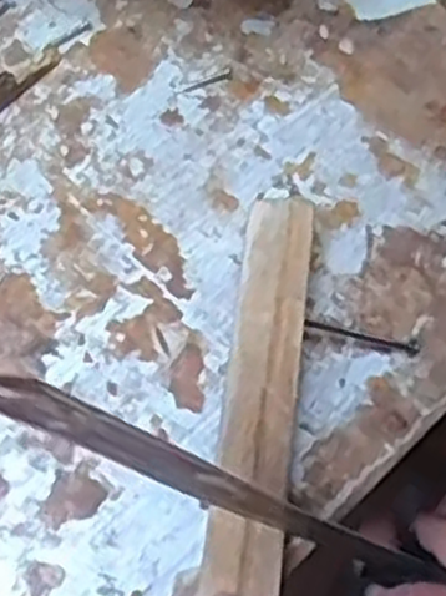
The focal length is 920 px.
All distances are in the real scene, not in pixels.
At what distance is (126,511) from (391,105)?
17.7 centimetres

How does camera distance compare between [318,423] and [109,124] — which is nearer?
[318,423]

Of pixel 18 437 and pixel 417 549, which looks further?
pixel 417 549

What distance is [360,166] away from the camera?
339mm

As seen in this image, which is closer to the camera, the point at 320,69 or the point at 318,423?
the point at 318,423

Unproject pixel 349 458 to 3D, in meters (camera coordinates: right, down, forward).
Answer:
(0.040, 0.050, 0.304)

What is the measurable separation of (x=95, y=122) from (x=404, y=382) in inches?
5.70

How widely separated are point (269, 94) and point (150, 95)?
0.046m

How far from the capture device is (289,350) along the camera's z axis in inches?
11.35

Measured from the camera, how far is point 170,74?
13.65 inches

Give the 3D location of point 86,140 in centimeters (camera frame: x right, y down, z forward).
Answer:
(-5.1, -5.8, 33.6)

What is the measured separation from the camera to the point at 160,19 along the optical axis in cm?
35.5

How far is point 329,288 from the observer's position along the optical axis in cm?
32.2

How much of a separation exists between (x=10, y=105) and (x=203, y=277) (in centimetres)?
9.9

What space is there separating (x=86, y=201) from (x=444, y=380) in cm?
13.8

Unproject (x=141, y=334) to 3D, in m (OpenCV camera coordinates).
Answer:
(-0.028, 0.012, 0.313)

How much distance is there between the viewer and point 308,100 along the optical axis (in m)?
0.346

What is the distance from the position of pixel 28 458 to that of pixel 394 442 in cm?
11.7

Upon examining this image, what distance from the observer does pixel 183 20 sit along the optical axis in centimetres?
35.5

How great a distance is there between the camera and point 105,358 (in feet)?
1.015

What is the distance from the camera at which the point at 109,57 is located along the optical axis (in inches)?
13.72
